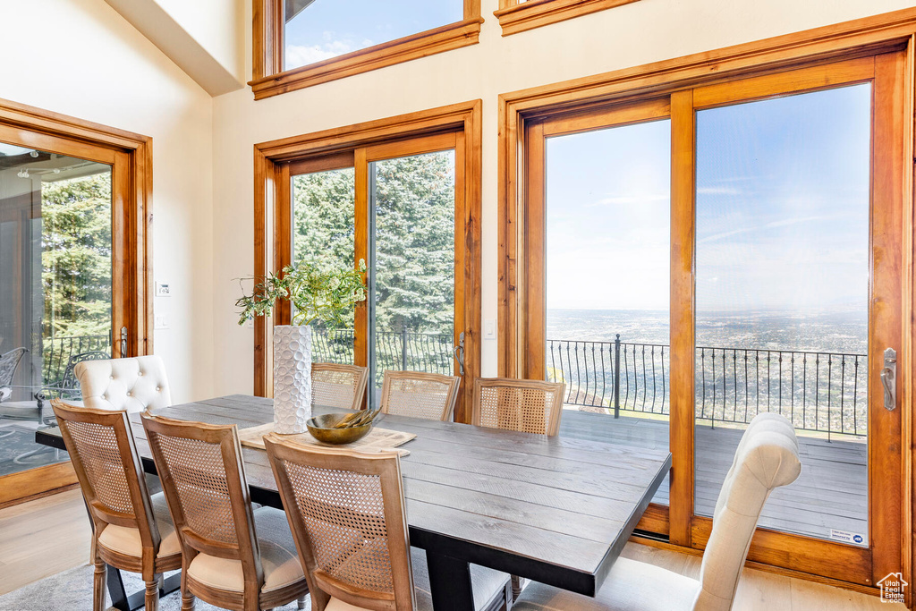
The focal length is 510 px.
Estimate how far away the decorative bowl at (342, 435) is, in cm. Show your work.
Edge pixels: (307, 428), (372, 428)
Physical span ≈ 22.3 cm
Span in pixels = 372 − 307 = 65 px
Depth = focal length × physical span / span in pixels = 510 × 22.3 / 65 = 175.0 cm
